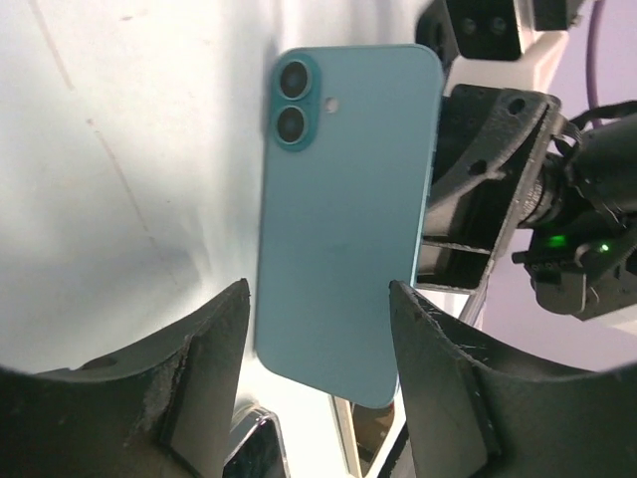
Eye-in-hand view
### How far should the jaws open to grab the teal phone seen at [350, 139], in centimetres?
about 7 centimetres

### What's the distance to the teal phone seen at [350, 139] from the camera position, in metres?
about 0.15 metres

